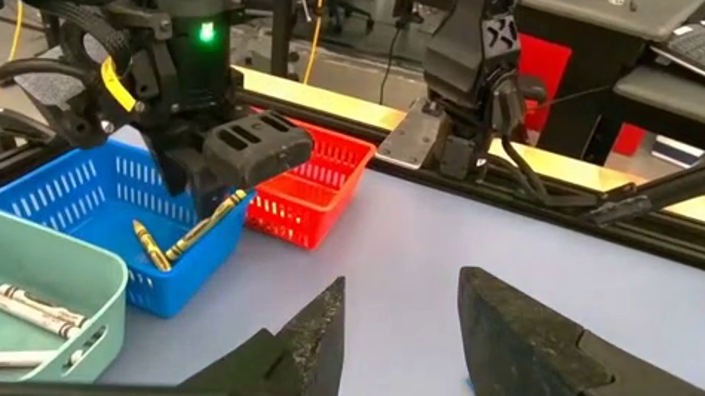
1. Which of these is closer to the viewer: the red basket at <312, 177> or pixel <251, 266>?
pixel <251, 266>
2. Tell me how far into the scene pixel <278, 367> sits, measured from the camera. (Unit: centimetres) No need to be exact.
6 cm
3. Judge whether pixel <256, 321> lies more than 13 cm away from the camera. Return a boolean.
true
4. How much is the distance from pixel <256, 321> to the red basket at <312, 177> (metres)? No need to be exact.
0.18 m
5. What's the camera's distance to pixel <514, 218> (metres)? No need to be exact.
0.47 m
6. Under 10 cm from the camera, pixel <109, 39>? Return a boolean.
false
